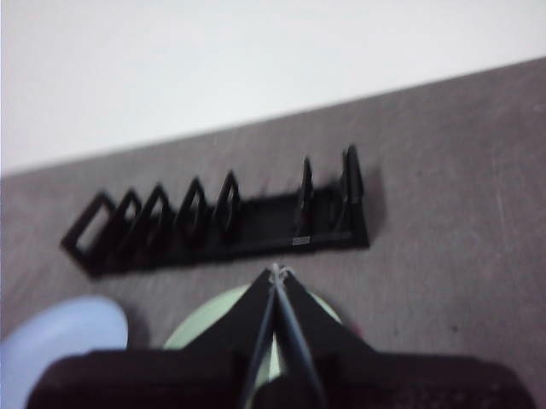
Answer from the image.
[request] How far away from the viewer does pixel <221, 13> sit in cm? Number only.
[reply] 69.9
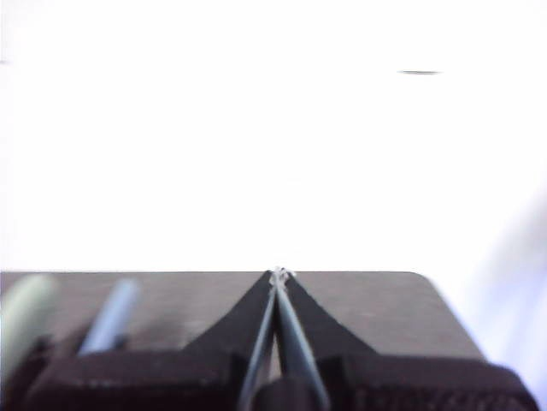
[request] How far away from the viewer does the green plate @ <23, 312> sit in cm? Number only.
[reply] 50.0
